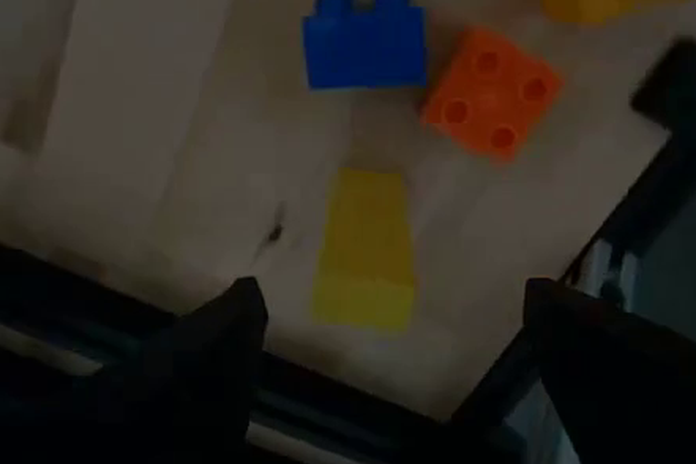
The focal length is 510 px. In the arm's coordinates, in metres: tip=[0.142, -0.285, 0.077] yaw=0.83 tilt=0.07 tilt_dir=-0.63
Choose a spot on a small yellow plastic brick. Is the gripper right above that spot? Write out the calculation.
Small yellow plastic brick: pixel (366, 248)
Spot straight below the gripper: (394, 255)
Gap right in the image ~ -0.006 m
Gap up in the image ~ -0.002 m
Image right, in the arm's axes = (cos(yaw), sin(yaw)) = (cos(0.83), sin(0.83)) = (0.675, 0.738)
Image up, in the arm's axes = (-sin(yaw), cos(yaw)) = (-0.738, 0.675)
Move = gap right * image right + gap up * image up = -0.006 * (0.675, 0.738) + (-0.002) * (-0.738, 0.675) = (-0.003, -0.006) m
Target = tip + move = (0.142, -0.285) + (-0.003, -0.006) = (0.139, -0.291) m
Distance to move = sqrt((-0.003)**2 + (-0.006)**2) = 0.007 m
Lined up (within 0.02 m)? 0.007 < 0.02, so yes
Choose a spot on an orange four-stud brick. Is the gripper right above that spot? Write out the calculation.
Orange four-stud brick: pixel (490, 90)
Spot straight below the gripper: (394, 255)
Gap right in the image ~ 0.029 m
Gap up in the image ~ 0.033 m
Image right, in the arm's axes = (cos(yaw), sin(yaw)) = (cos(0.83), sin(0.83)) = (0.675, 0.738)
Image up, in the arm's axes = (-sin(yaw), cos(yaw)) = (-0.738, 0.675)
Move = gap right * image right + gap up * image up = 0.029 * (0.675, 0.738) + 0.033 * (-0.738, 0.675) = (-0.005, 0.044) m
Target = tip + move = (0.142, -0.285) + (-0.005, 0.044) = (0.137, -0.241) m
Distance to move = sqrt((-0.005)**2 + 0.044**2) = 0.044 m
Lined up (within 0.02 m)? 0.044 >= 0.02, so no
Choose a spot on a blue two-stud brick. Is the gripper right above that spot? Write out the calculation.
Blue two-stud brick: pixel (363, 40)
Spot straight below the gripper: (394, 255)
Gap right in the image ~ -0.006 m
Gap up in the image ~ 0.048 m
Image right, in the arm's axes = (cos(yaw), sin(yaw)) = (cos(0.83), sin(0.83)) = (0.675, 0.738)
Image up, in the arm's axes = (-sin(yaw), cos(yaw)) = (-0.738, 0.675)
Move = gap right * image right + gap up * image up = -0.006 * (0.675, 0.738) + 0.048 * (-0.738, 0.675) = (-0.039, 0.028) m
Target = tip + move = (0.142, -0.285) + (-0.039, 0.028) = (0.103, -0.257) m
Distance to move = sqrt((-0.039)**2 + 0.028**2) = 0.048 m
Lined up (within 0.02 m)? 0.048 >= 0.02, so no
